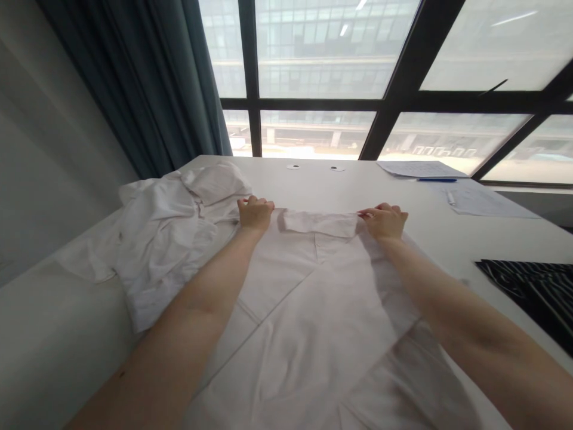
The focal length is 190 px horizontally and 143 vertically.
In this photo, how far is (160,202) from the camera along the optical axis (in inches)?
16.18

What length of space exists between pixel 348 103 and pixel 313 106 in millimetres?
226

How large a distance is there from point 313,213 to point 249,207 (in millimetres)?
165

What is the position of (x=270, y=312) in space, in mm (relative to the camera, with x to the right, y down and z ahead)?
(-27, 207, 297)

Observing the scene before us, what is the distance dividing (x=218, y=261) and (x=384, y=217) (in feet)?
1.19

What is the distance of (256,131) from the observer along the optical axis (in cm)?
124.9

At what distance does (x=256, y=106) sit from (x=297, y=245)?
118.7cm

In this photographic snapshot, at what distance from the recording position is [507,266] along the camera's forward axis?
385 millimetres

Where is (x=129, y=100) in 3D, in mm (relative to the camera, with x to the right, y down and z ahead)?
(-839, -809, 935)

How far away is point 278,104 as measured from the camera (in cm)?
122.8

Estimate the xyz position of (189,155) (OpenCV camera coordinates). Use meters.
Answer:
(-0.638, -0.524, 1.183)

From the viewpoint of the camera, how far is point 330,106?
120.5cm

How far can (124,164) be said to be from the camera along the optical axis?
1.12 m

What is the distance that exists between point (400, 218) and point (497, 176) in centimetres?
156.9

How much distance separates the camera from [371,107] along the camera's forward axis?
3.766 feet

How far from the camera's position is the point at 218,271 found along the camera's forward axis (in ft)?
0.80

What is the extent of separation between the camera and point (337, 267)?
38.0 centimetres
